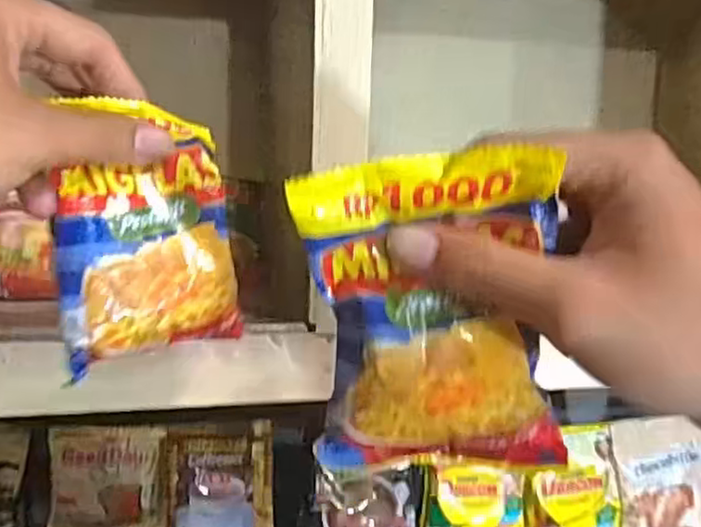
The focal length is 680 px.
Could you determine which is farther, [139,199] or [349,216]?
[139,199]

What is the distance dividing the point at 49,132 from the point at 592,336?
19.7cm

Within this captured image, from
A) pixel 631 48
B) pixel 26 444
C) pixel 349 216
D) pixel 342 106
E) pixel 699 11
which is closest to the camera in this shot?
pixel 349 216

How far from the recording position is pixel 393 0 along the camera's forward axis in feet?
2.09

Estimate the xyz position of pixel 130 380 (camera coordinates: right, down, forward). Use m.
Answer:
(-0.116, 0.062, 0.360)

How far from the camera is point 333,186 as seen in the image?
0.730 feet

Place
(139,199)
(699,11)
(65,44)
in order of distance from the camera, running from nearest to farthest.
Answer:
(65,44), (139,199), (699,11)

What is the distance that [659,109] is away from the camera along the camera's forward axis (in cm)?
69.4

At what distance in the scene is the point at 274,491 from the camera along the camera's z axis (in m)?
0.54

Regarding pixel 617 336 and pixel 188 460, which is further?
pixel 188 460

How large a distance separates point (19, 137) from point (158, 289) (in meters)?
0.08

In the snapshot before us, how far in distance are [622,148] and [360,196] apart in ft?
0.27

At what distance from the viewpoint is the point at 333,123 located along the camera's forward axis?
365mm

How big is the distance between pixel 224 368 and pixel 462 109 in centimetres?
40.3

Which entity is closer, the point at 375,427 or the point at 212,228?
the point at 375,427

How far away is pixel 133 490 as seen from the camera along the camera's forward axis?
1.670 ft

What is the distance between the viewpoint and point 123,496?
50.8 centimetres

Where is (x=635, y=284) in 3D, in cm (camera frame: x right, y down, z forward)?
(8.2, 0.6, 19.7)

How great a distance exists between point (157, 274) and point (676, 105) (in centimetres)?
57.9

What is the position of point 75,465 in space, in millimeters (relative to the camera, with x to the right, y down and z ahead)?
(-202, 148, 503)

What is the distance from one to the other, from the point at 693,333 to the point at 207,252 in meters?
0.19

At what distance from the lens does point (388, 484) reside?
52.7 centimetres

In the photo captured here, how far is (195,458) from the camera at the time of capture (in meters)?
0.51
